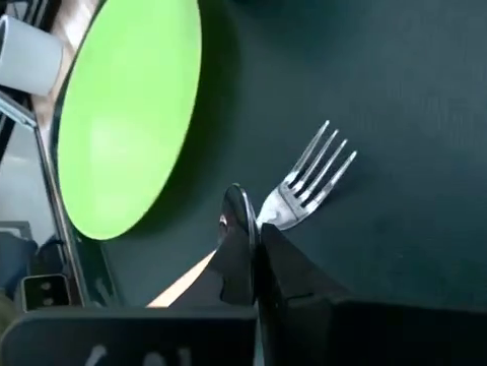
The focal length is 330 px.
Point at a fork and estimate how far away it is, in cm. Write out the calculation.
Pixel: (292, 202)
Endpoints: (290, 171), (325, 197)
Size in the image = sqrt((325 - 290)**2 + (197 - 171)**2) = 44 px
Actual size ~ 2.4 cm
Depth = focal length * actual size / size in the image = 330 * 2.4 / 44 = 18.0 cm
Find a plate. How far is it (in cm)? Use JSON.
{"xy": [134, 75], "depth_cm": 31.5}
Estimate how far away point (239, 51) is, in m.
0.220
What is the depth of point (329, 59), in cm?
17.2
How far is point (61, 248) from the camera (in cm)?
38.0
